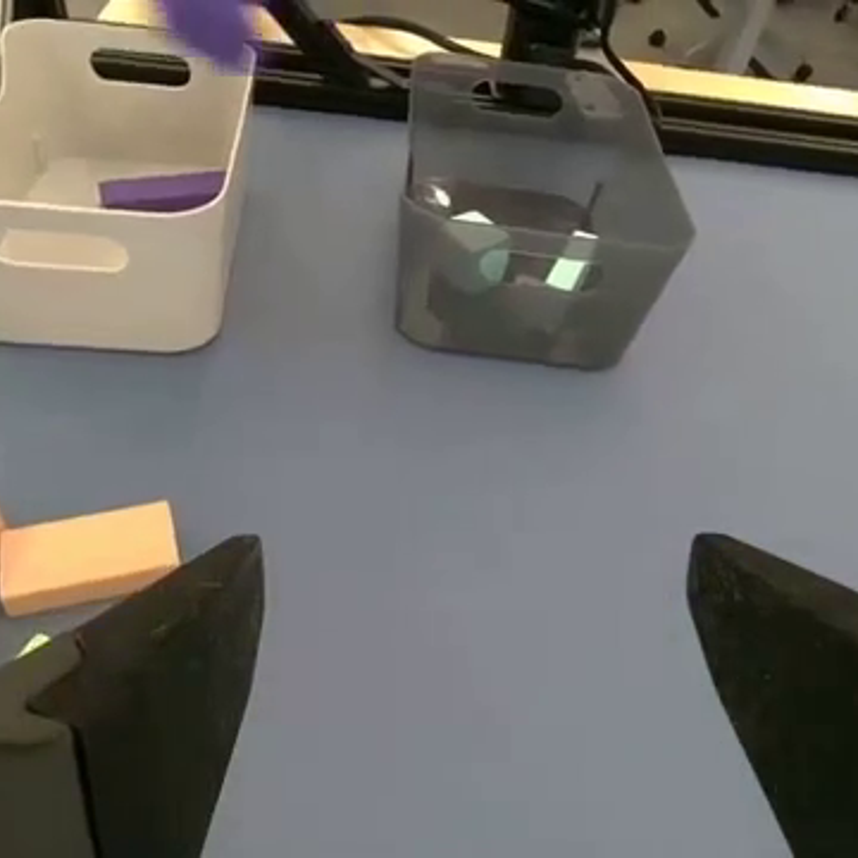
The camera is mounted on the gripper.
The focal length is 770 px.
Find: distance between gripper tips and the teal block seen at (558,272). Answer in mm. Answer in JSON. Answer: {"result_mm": 267}
